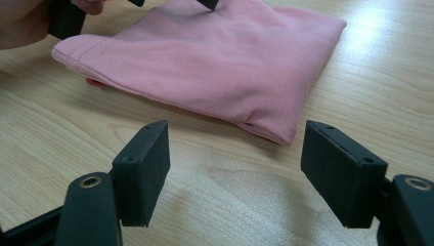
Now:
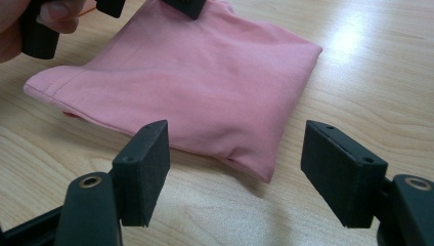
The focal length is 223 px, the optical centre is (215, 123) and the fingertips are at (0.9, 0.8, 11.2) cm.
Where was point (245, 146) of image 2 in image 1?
[265, 107]
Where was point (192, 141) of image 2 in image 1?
[210, 104]
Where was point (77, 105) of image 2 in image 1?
[99, 68]
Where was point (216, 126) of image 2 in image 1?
[235, 88]
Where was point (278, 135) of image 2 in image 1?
[302, 99]
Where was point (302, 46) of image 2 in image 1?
[325, 20]
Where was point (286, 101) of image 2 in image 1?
[308, 66]
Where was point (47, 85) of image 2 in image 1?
[73, 50]
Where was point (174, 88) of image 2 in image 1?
[193, 55]
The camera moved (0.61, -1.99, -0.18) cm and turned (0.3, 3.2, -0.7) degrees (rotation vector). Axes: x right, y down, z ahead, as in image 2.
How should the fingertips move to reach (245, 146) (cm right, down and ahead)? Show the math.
Same point in image 1: (265, 107)
Lens distortion: small
Corrected for the turn = (265, 107) rotated by (-0.3, -3.2, 0.7) degrees = (252, 109)
Disparity in y = 109 - 146 = -37 px
Pixels from centre = 109 - 123 = -14 px
Depth = (focal length * move down - pixels from centre * move ahead) / disparity = (223 * (-1.99) - (-14) * (-0.18)) / (-37) = (-443.77 - 2.52) / (-37) = -446.29 / (-37) = 12.1 cm
Right of the camera = (x - centre x) * depth / focal length = (245 - 215) * 12.1 / 223 = 1.6 cm
Down from the camera = (y - centre y) * depth / focal length = (146 - 123) * 12.1 / 223 = 1.2 cm
From the fingertips = (right, down, depth) - fingertips = (1.6, 1.2, 12.1) - (0.9, 0.8, 11.2) = (0.7, 0.4, 0.9) cm
If I closed now, would that point be between the fingertips? maybe
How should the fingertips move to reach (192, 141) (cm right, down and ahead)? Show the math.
Same point in image 1: (210, 104)
Lens distortion: small
Corrected for the turn = (210, 104) rotated by (-0.3, -3.2, 0.7) degrees = (198, 105)
Disparity in y = 105 - 141 = -36 px
Pixels from centre = 105 - 123 = -18 px
Depth = (focal length * move down - pixels from centre * move ahead) / disparity = (223 * (-1.99) - (-18) * (-0.18)) / (-36) = (-443.77 - 3.24) / (-36) = -447.01 / (-36) = 12.4 cm
Right of the camera = (x - centre x) * depth / focal length = (192 - 215) * 12.4 / 223 = -1.3 cm
Down from the camera = (y - centre y) * depth / focal length = (141 - 123) * 12.4 / 223 = 1.0 cm
From the fingertips = (right, down, depth) - fingertips = (-1.3, 1.0, 12.4) - (0.9, 0.8, 11.2) = (-2.2, 0.2, 1.2) cm
If I closed now, would that point be between the fingertips? maybe
